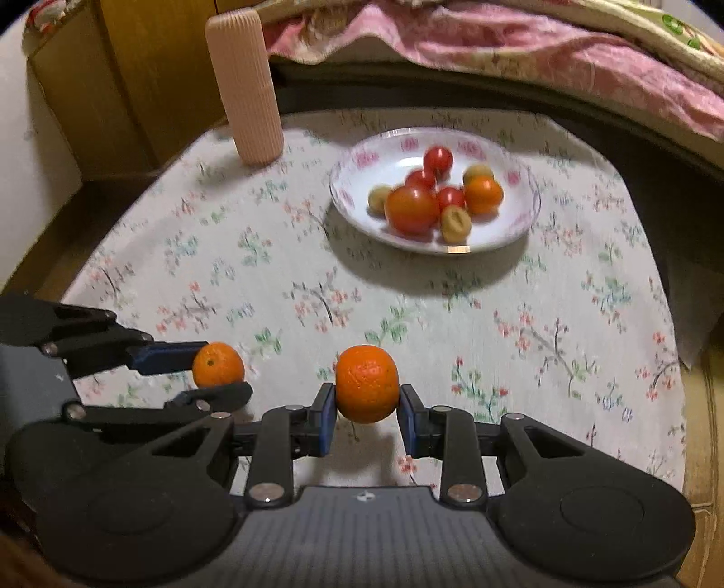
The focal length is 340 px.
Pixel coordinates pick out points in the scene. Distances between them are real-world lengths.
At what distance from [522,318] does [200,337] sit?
243mm

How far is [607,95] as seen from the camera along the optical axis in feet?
0.863

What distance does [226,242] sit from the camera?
296 mm

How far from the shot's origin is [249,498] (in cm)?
5.5

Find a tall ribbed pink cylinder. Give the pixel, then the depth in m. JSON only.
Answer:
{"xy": [246, 86], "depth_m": 0.279}

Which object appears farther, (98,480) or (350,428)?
(350,428)

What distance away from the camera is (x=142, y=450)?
2.45 inches

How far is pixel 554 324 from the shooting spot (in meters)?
0.222

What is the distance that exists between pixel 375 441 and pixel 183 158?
0.454 meters

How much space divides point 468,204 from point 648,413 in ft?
0.740

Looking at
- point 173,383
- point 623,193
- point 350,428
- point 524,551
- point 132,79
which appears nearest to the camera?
point 524,551

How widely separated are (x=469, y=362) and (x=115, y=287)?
328mm

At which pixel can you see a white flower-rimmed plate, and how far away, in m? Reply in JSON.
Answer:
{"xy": [520, 217], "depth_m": 0.253}

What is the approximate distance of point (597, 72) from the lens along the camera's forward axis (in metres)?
0.248

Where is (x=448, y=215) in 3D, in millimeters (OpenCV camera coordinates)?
(63, -74, 244)

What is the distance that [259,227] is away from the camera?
0.995ft

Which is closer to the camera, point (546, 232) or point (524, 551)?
point (524, 551)

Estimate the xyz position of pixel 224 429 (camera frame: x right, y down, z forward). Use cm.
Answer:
(-3.8, 3.1, 8.1)

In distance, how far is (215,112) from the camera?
0.750m
